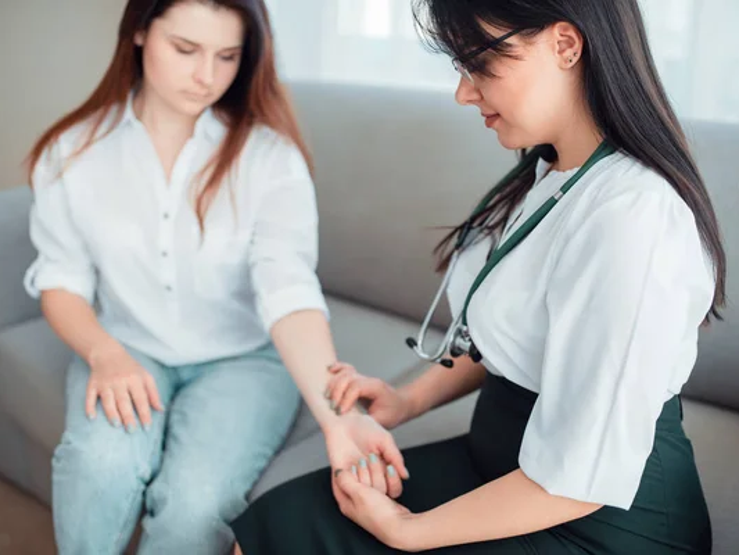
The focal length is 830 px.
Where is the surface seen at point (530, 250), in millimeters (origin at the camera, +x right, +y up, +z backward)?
(176, 30, -910)

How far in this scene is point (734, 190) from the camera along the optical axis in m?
1.40

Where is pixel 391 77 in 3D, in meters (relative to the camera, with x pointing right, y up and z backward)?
(0.06, 0.53, -2.21)

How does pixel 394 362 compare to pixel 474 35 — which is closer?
pixel 474 35

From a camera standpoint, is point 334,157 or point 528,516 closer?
point 528,516

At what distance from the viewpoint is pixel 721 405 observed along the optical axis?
1462 millimetres

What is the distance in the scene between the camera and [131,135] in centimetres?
144

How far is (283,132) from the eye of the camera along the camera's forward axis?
1453 millimetres

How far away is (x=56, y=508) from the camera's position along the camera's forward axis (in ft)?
4.05

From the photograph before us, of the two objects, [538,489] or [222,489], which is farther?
[222,489]

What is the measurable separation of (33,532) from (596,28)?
1.51m

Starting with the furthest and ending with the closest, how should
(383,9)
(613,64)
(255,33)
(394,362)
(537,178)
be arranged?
(383,9) > (394,362) > (255,33) > (537,178) > (613,64)

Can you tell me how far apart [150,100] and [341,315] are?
626mm

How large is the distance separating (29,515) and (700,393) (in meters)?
1.39

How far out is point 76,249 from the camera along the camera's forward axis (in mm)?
1437

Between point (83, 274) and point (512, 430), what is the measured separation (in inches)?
32.5

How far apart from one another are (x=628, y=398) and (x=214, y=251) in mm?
807

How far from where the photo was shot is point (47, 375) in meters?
1.51

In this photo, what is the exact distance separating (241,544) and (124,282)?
57 cm

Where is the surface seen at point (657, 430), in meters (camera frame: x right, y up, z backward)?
(0.33, -0.17, -0.95)

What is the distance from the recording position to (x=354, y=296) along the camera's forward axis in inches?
74.0

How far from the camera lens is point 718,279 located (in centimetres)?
92

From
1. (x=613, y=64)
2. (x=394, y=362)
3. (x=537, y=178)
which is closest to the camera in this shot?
(x=613, y=64)
